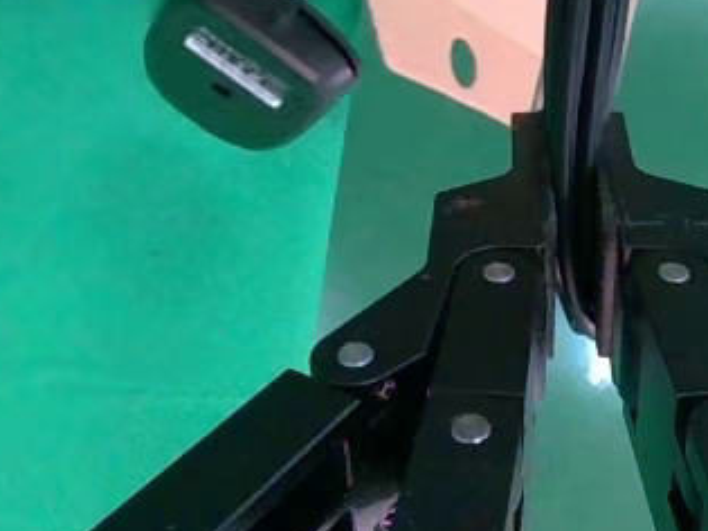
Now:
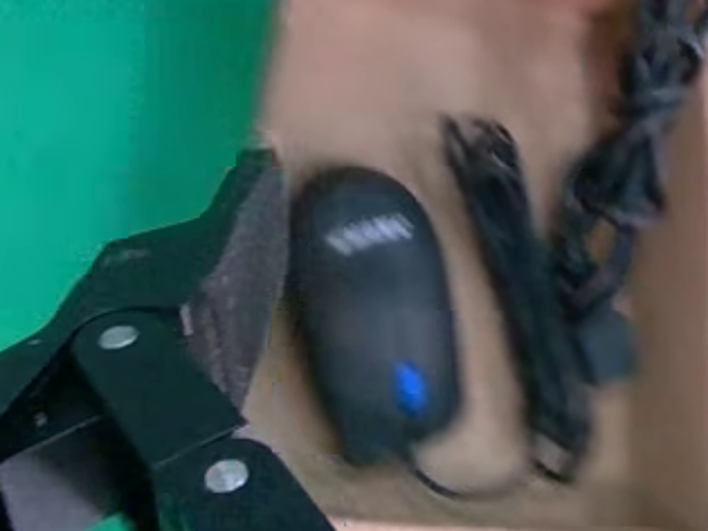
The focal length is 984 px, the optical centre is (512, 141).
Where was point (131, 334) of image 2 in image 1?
on the gripper
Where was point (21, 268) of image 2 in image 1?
out of view
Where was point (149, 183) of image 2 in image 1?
out of view
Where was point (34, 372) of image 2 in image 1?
on the gripper
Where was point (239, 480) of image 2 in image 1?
on the gripper
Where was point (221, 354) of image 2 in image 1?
on the gripper
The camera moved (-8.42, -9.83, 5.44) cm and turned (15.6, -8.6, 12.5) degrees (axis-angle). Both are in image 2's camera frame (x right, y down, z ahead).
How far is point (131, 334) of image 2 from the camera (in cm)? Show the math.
Same point in image 1: it moves with the camera, so can't triangulate
Depth by eye ≈ 10.5 cm
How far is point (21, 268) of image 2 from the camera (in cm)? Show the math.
Same point in image 1: out of view, so can't triangulate
Depth by eye ≈ 30.7 cm
